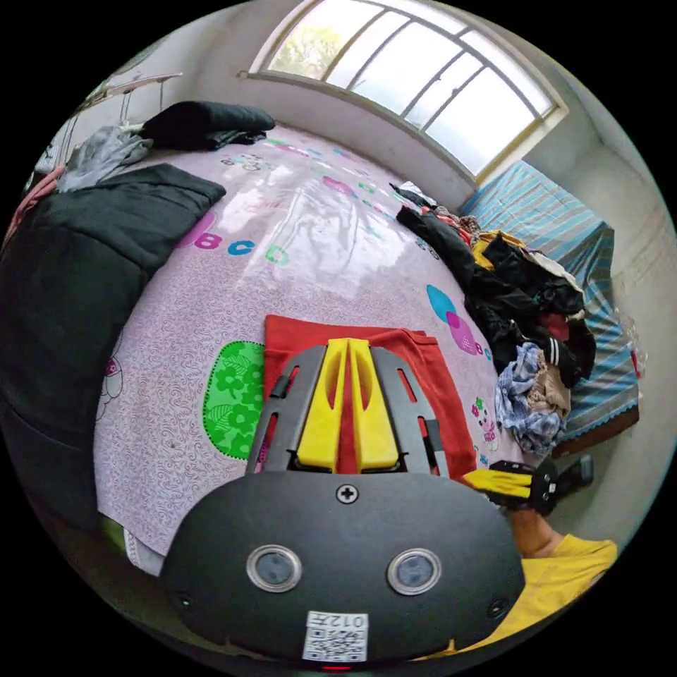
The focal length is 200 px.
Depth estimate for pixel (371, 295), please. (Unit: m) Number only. 0.438
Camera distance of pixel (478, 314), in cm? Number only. 72.8
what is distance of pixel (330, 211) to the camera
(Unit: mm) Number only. 541
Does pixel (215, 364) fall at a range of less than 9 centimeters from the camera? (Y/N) N
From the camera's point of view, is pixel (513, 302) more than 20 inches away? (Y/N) Y
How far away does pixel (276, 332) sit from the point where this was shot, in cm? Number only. 27.0
